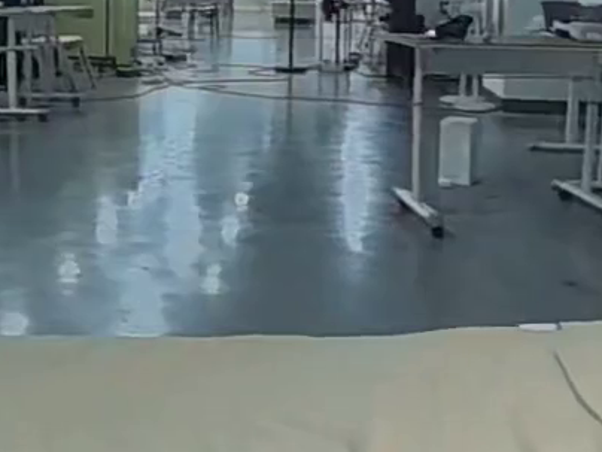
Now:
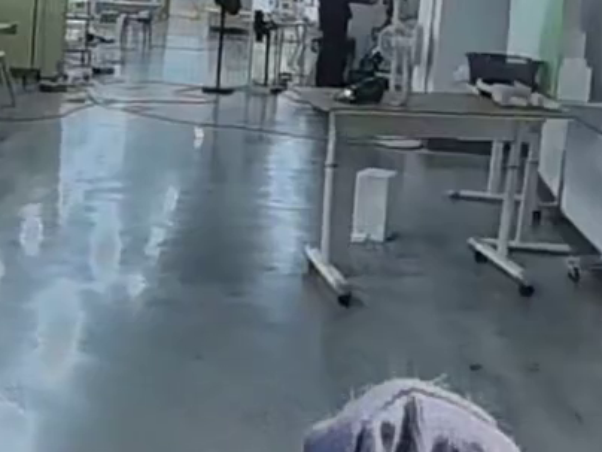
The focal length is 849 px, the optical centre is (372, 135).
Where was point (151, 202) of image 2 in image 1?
[235, 163]
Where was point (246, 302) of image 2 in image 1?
[340, 237]
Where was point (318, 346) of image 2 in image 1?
[414, 271]
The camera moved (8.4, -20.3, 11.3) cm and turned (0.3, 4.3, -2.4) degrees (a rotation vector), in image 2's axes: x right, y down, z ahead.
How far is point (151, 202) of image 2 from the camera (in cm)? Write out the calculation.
In image 1: (235, 163)
Lens distortion: small
Corrected for the turn = (235, 163) rotated by (-0.3, -4.3, 2.4) degrees = (168, 161)
Shift in y = 161 - 202 = -41 px
Pixels from centre = 161 - 135 = 26 px
Depth = (focal length × move down - pixels from centre × move ahead) / shift = (849 × (-20.3) - 26 × 11.3) / (-41) = (-17234.7 - 293.8) / (-41) = -17528.5 / (-41) = 427.5 cm
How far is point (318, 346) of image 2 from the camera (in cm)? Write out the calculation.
In image 1: (414, 271)
Lens distortion: small
Corrected for the turn = (414, 271) rotated by (-0.3, -4.3, 2.4) degrees = (344, 276)
Shift in y = 276 - 346 = -70 px
Pixels from centre = 276 - 135 = 141 px
Depth = (focal length × move down - pixels from centre × move ahead) / shift = (849 × (-20.3) - 141 × 11.3) / (-70) = (-17234.7 - 1593.3) / (-70) = -18828 / (-70) = 269.0 cm
